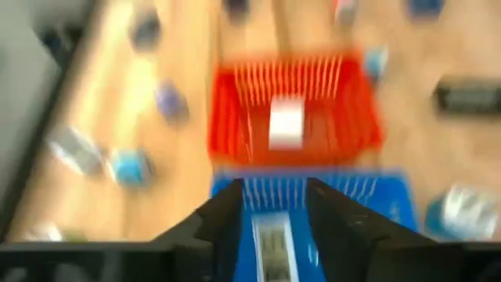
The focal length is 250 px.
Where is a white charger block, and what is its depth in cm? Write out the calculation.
Position in the image: (287, 108)
Edges: (270, 123), (303, 124)
Apparent size = √((303 - 270)² + (124 - 123)²) = 33 px
True size ≈ 3.4 cm
Distance = focal length · true size / apparent size = 250 · 3.4 / 33 = 25.8 cm
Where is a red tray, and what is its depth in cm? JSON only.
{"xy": [324, 78], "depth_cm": 28.2}
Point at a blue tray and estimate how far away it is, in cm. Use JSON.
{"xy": [274, 194], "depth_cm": 22.8}
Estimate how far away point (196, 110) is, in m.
0.326
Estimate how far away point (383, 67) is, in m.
0.287
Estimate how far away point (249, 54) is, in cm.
36.0
